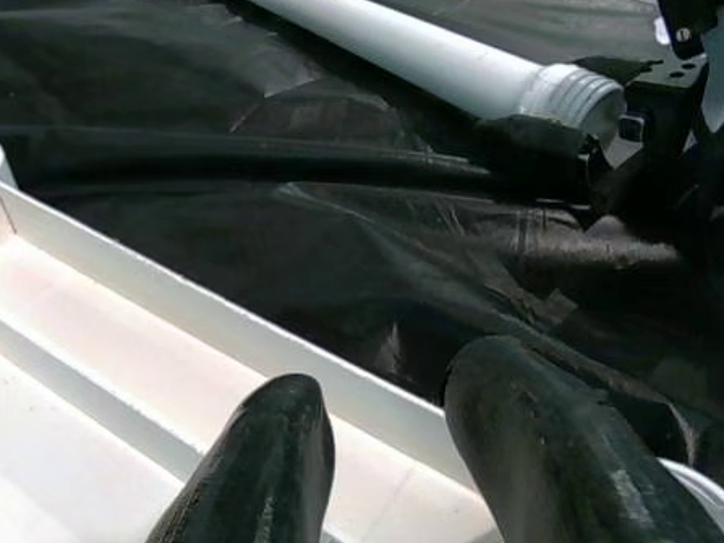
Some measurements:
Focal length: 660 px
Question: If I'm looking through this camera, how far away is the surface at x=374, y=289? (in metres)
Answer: 0.269 metres

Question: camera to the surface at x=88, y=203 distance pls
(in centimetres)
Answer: 30.3 centimetres

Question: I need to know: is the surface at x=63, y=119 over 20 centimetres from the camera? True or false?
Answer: true

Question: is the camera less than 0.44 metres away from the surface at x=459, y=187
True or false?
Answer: true

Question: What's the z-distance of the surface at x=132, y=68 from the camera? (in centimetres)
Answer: 38.4 centimetres

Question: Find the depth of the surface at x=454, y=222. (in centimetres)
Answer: 30.4 centimetres

